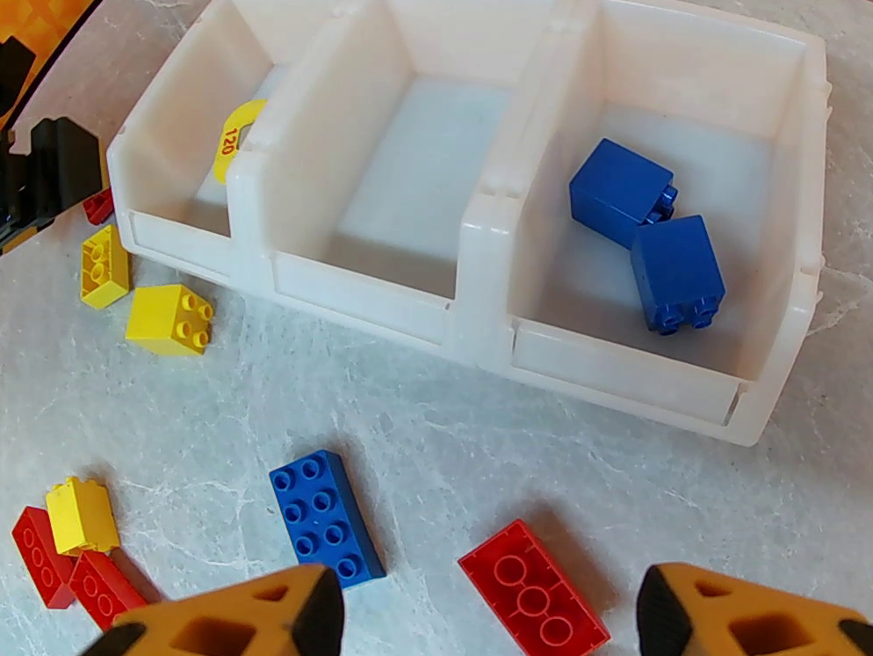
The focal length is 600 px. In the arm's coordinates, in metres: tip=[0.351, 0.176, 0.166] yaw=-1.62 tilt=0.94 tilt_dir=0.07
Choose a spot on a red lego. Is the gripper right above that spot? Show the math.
Red lego: at (535, 608)
Going straight down, the gripper lands at: (540, 561)
Error right in the image ≈ -0.002 m
Error up in the image ≈ -0.020 m
Image right, in the arm's axes = (cos(yaw), sin(yaw)) = (cos(-1.62), sin(-1.62)) = (-0.049, -0.999)
Image up, in the arm's axes = (-sin(yaw), cos(yaw)) = (0.999, -0.049)
Move = error right × image right + error up × image up = -0.002 × (-0.049, -0.999) + (-0.020) × (0.999, -0.049) = (-0.020, 0.003) m
Target = tip + move = (0.351, 0.176) + (-0.020, 0.003) = (0.331, 0.179) m
Distance to move = √((-0.020)² + 0.003²) = 0.02022 m
Lined up (within 0.02 m)? 0.02022 ≥ 0.02, so no
